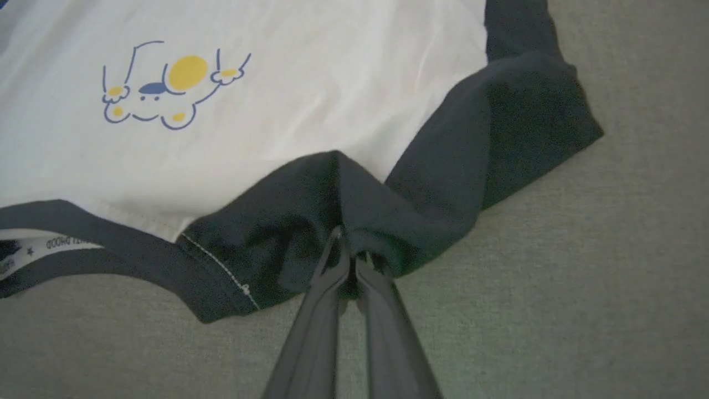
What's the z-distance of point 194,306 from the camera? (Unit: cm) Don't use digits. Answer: Twelve centimetres.
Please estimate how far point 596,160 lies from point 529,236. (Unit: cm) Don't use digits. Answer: Five centimetres.
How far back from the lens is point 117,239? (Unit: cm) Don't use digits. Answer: Twelve centimetres.
